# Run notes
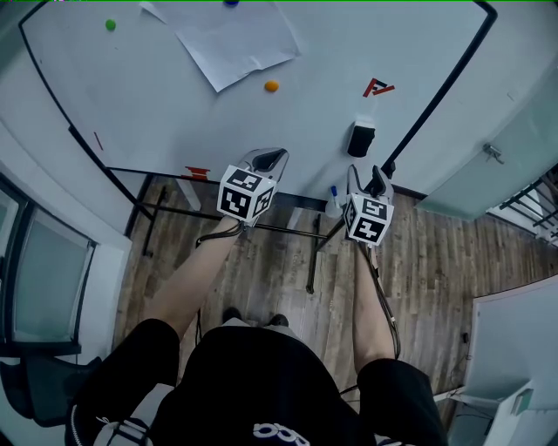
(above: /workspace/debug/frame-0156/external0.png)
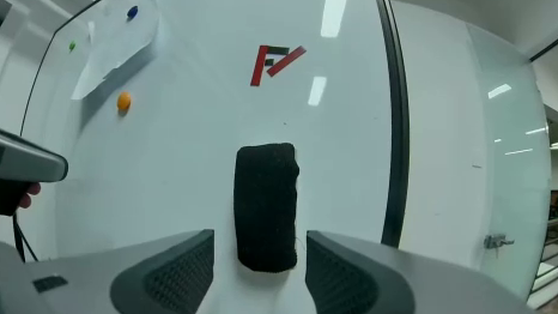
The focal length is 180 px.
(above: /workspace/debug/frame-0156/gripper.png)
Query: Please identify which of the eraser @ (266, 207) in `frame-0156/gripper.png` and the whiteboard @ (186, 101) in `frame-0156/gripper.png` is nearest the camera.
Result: the eraser
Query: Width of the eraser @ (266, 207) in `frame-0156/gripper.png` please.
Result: 2.2 inches
